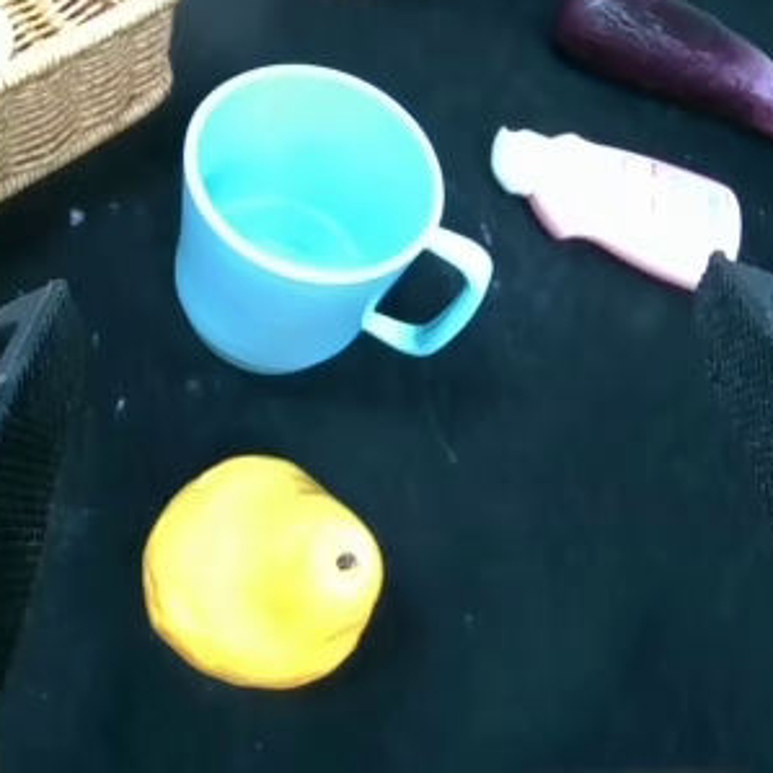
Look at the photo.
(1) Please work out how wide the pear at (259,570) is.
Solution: Close to 2.8in.
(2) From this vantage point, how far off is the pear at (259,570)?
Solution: Roughly 9.0in.
